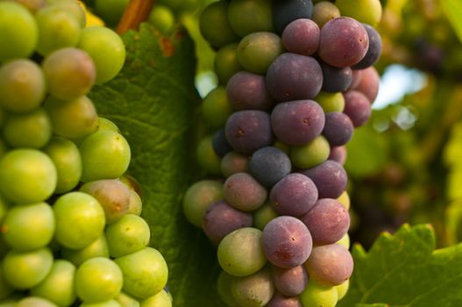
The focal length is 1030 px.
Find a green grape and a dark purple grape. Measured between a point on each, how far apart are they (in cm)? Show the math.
Green grape: at (78, 219), depth ~ 25.6 cm
Dark purple grape: at (294, 77), depth ~ 29.6 cm
Gap across the image ~ 6.8 cm
Depth gap = 29.6 - 25.6 = 4.0 cm
Distance = sqrt(gap across the image**2 + depth gap**2) = sqrt(6.8**2 + 4.0**2) = 7.9 cm
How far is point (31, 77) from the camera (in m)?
0.25
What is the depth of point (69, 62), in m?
0.25
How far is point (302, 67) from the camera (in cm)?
29.7
